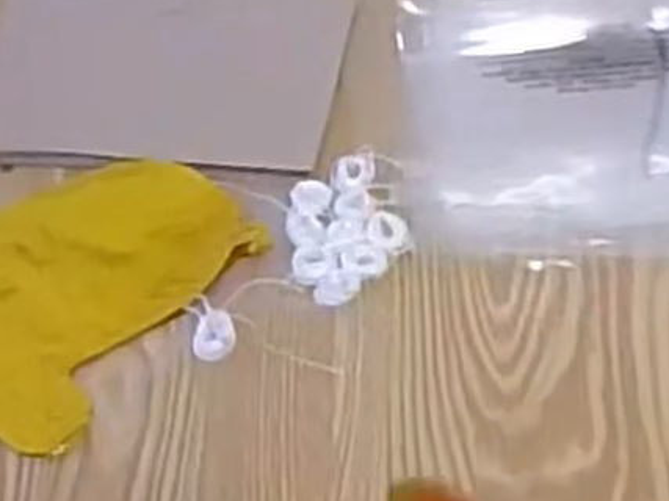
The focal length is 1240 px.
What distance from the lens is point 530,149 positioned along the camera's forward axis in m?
0.670

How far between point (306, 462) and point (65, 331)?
135mm

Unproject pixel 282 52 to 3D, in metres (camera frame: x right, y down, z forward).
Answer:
(-0.031, -0.113, 0.722)

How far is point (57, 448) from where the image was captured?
533 mm

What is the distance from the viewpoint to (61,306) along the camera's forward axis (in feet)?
1.915

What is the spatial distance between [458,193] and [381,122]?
64 mm

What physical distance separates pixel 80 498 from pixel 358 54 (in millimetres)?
319

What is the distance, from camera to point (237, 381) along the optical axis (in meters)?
0.555

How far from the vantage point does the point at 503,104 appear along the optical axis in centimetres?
68.9

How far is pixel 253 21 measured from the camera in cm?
74.7

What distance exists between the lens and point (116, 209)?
0.630 metres

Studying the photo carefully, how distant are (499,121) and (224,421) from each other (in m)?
0.242

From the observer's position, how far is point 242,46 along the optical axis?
0.727 m

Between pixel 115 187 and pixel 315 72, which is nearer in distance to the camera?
pixel 115 187

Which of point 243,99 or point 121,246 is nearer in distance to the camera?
point 121,246

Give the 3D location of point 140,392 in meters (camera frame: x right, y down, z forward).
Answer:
(-0.087, 0.064, 0.551)

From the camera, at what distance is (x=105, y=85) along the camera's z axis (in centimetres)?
70.5

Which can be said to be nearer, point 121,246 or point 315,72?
point 121,246

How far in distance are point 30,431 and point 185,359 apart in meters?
0.077

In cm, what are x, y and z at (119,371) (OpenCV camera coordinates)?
(-9.8, 5.5, 55.9)

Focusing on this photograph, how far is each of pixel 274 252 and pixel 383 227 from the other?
0.054 metres
